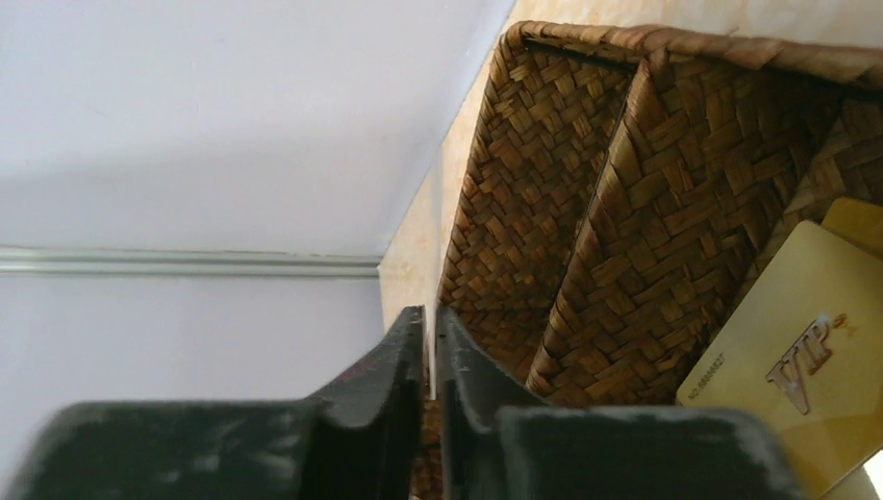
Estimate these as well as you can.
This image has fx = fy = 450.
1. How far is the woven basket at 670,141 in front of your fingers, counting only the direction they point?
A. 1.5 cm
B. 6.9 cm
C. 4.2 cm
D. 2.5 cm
D. 2.5 cm
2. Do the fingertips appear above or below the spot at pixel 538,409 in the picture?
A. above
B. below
A. above
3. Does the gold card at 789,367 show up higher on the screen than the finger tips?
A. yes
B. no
B. no
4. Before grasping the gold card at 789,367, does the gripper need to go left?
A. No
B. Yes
A. No
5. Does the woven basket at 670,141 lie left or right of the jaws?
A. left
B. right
B. right
